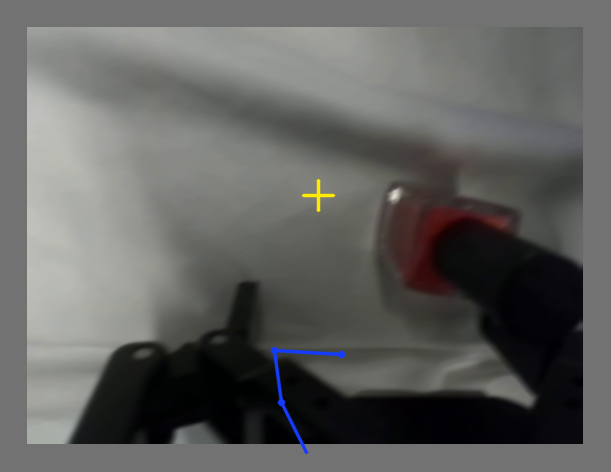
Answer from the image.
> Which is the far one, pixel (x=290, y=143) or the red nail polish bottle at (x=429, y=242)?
pixel (x=290, y=143)
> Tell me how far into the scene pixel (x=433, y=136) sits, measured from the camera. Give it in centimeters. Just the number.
14.7
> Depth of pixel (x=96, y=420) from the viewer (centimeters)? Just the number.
8.4
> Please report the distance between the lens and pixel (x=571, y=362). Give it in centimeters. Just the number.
10.0
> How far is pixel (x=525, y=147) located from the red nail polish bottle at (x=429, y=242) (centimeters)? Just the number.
6.5
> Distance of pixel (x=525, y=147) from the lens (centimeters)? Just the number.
14.9
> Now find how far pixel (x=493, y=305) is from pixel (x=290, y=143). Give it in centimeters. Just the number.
8.9
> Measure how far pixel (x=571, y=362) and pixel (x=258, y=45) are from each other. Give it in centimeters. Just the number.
12.6
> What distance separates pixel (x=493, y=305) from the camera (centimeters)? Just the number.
8.1
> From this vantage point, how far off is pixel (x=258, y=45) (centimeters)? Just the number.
14.0
